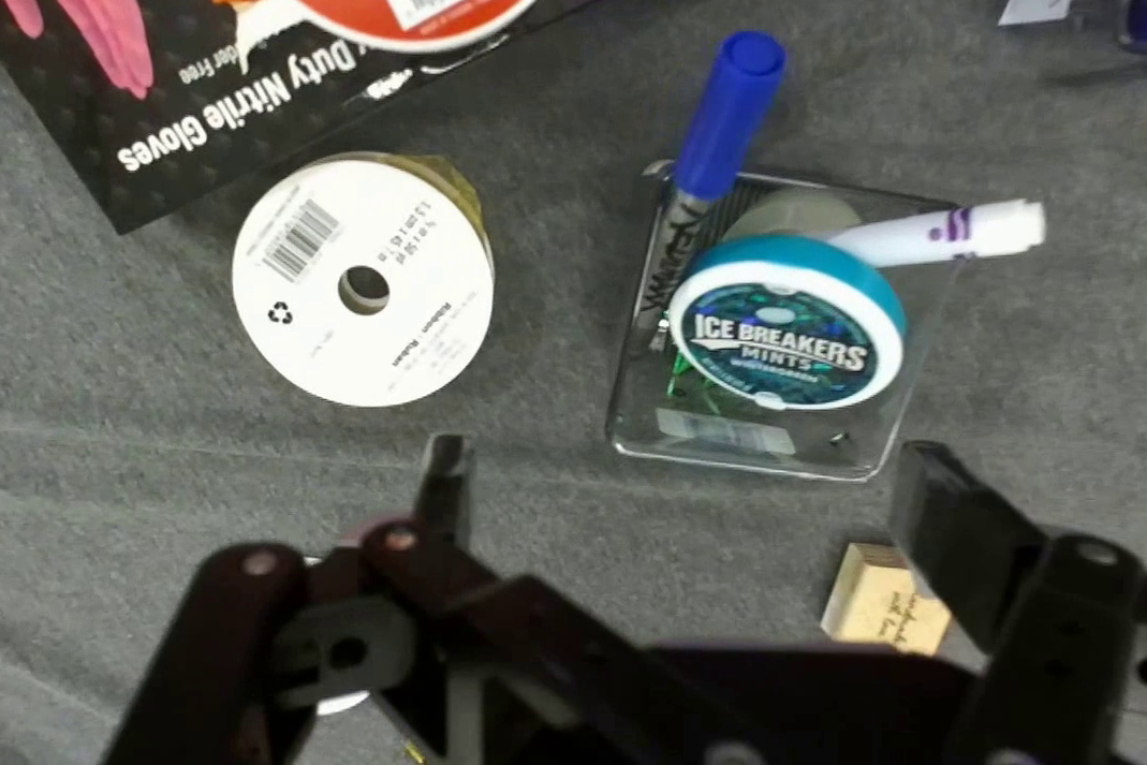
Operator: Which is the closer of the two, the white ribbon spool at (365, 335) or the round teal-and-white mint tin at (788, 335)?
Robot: It's the round teal-and-white mint tin.
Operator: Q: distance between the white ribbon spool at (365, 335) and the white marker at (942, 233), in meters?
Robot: Roughly 0.209 meters.
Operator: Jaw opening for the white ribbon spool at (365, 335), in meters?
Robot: About 0.101 meters across.
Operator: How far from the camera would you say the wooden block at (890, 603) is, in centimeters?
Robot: Roughly 38.1 centimeters from the viewpoint.
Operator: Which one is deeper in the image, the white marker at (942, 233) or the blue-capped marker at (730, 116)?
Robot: Farther: the white marker
